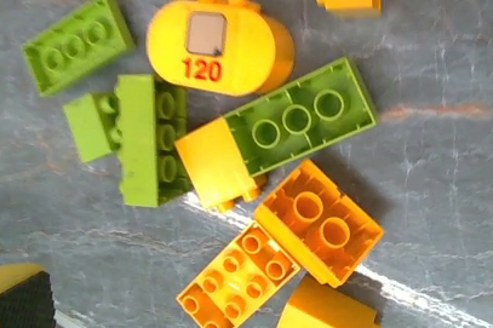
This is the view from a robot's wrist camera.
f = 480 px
To approach the long orange plastic brick near (309, 217) from the side facing the lime green plastic studded brick near (82, 41), do I come in from the left or right, in the camera view?
=> Left.
Moving the long orange plastic brick near (309, 217) only sideways to close the gap with the lime green plastic studded brick near (82, 41), does it go left or right?
=> Left.
